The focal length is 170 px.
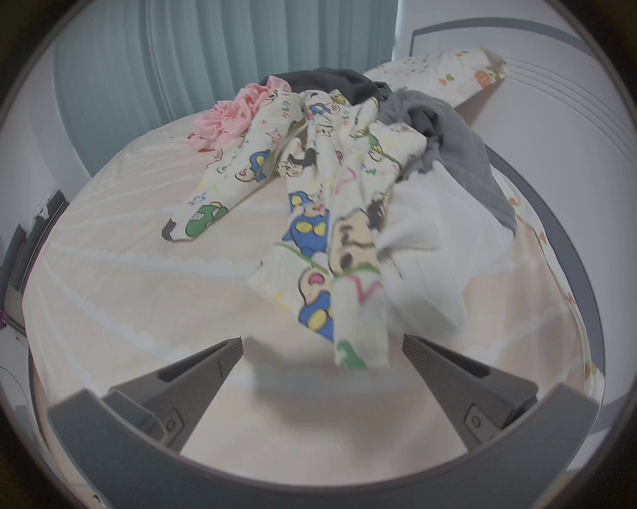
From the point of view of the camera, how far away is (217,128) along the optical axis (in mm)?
246

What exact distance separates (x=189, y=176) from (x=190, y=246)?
0.550 feet

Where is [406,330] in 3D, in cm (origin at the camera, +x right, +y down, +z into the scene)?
(6.2, 5.2, 10.5)

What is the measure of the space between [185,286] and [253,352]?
85 millimetres

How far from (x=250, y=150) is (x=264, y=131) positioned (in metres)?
0.033

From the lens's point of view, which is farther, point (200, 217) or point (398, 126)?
point (398, 126)

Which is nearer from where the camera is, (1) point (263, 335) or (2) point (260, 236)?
(1) point (263, 335)

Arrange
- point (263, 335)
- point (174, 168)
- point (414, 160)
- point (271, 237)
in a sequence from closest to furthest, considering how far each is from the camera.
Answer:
point (263, 335)
point (271, 237)
point (414, 160)
point (174, 168)

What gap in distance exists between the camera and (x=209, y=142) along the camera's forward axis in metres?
0.277

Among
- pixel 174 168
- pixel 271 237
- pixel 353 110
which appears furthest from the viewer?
pixel 174 168

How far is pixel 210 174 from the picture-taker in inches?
8.23

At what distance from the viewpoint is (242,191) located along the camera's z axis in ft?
0.568

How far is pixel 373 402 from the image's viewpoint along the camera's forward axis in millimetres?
81

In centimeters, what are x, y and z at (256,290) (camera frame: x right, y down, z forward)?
(-4.5, 2.7, 12.3)

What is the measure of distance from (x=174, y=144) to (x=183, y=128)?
0.267m

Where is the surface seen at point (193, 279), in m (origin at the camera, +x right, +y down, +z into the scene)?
(-0.107, 0.022, 0.128)

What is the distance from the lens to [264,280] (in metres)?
0.122

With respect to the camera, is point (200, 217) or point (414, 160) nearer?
point (200, 217)

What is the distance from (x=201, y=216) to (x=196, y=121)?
0.258 metres

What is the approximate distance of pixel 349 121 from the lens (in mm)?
221

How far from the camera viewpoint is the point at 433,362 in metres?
0.061

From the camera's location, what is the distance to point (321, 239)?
0.423 ft

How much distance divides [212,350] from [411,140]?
0.868 feet
